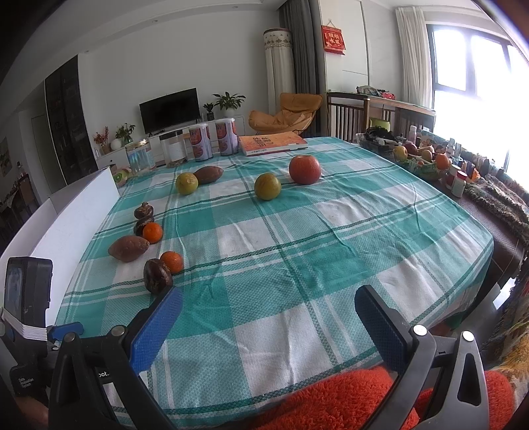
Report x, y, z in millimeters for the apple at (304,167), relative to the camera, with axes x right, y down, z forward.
(72, -119, 391)
